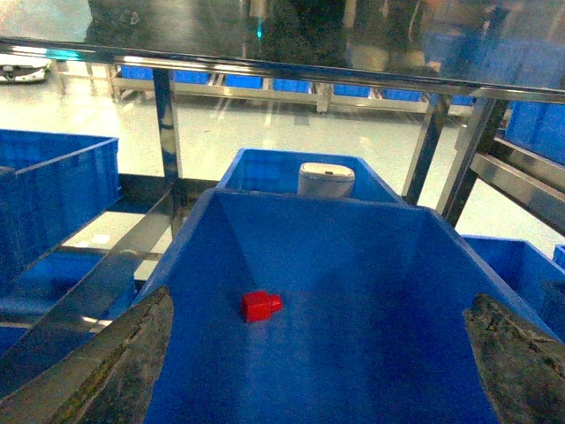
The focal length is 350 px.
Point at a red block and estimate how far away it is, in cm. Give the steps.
Location: (260, 306)
Edge pixels: (241, 309), (282, 302)
Apparent size = √((282 − 241)² + (309 − 302)²) = 42 px
Physical size ≈ 6.2 cm
Distance = focal length × physical size ÷ apparent size = 350 × 6.2 ÷ 42 = 51.7 cm
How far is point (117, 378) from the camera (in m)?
0.074
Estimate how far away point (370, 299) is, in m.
0.593
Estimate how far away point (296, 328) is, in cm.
52.3
